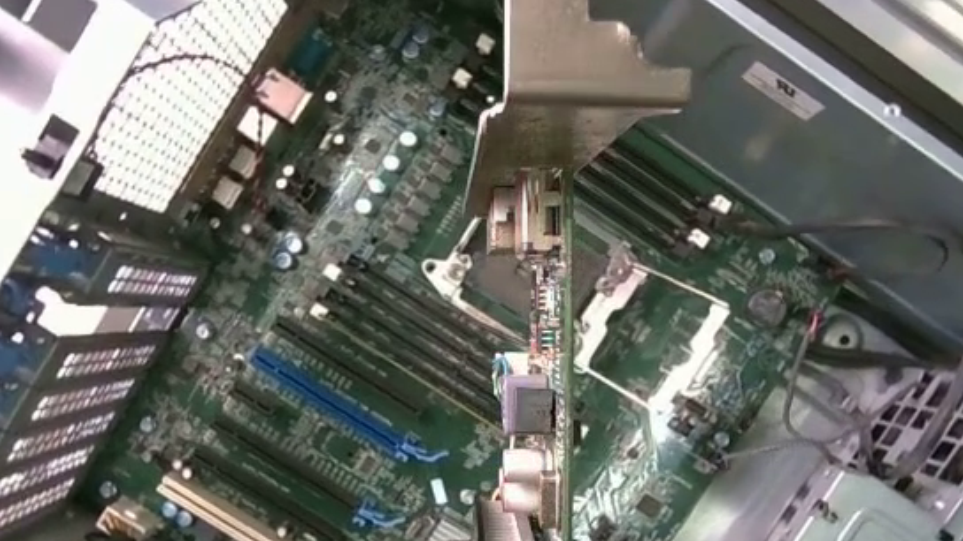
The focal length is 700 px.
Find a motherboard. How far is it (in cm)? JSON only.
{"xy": [315, 439], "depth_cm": 37.2}
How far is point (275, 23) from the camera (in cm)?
31.7
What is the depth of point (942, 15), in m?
0.386
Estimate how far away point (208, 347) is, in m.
0.368
